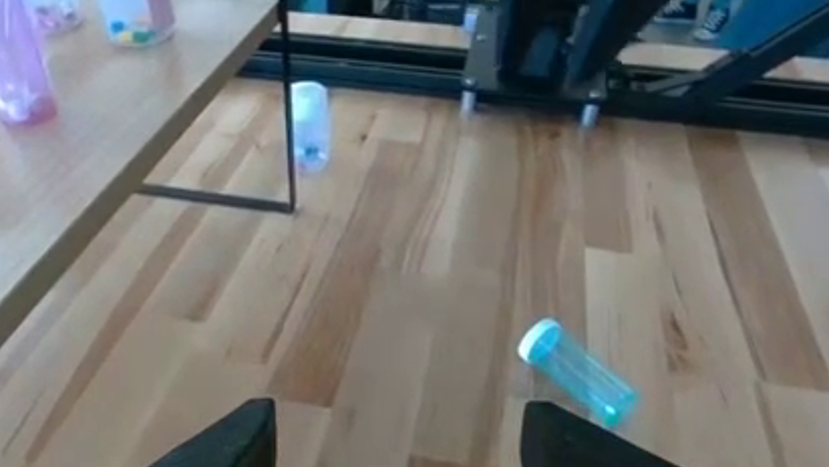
Q1. How much distance separates the camera from the pink bottle at column 11, row 23?
A: 24.2 centimeters
B: 13.0 centimeters
A1. A

Q2. The gripper needs to line up with the pink bottle at column 11, row 23; what side-to-side move does that take?
A: 13.9 centimeters right
B: 13.9 centimeters left
A2. B

Q3. Gripper frame: the pink bottle at column 11, row 23's up/down offset from the tool axis?
A: 7.7 centimeters up
B: 7.7 centimeters down
A3. A

